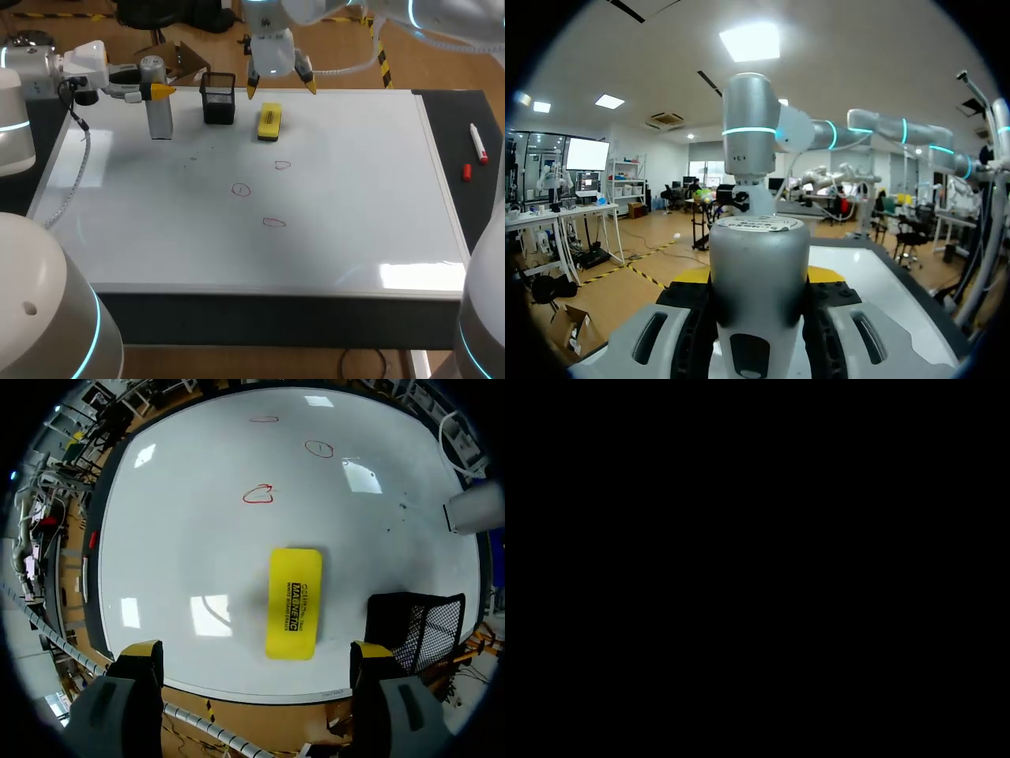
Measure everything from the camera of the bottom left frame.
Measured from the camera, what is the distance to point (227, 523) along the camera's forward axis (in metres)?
0.19

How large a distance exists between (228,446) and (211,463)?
39mm

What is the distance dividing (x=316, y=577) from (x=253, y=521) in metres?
0.10

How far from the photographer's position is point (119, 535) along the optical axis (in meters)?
0.23

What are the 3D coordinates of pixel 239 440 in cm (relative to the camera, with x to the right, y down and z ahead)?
(-2.5, -20.1, 19.6)

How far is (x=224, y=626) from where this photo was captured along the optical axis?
0.19 meters

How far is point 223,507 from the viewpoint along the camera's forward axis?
0.635ft

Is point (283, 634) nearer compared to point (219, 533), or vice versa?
point (283, 634)

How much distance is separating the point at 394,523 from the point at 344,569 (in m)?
0.10

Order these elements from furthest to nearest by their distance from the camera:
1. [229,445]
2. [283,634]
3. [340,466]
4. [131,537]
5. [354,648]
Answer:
[131,537]
[229,445]
[340,466]
[283,634]
[354,648]

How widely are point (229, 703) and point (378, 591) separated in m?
0.26

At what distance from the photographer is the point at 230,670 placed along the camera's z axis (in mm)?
184

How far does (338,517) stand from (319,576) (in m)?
0.08

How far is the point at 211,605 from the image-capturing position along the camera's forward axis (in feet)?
0.63

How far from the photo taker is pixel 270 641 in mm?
152

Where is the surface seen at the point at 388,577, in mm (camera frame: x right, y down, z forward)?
(160, 6, 156)

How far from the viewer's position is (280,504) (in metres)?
0.18

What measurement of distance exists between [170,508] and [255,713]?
328 mm

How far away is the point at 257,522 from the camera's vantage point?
185mm

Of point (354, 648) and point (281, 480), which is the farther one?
point (281, 480)

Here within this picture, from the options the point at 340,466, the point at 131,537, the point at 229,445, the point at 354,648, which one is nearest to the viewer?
the point at 354,648

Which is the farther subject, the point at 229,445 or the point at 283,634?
the point at 229,445

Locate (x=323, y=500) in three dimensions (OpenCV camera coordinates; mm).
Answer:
(79, -84, 173)
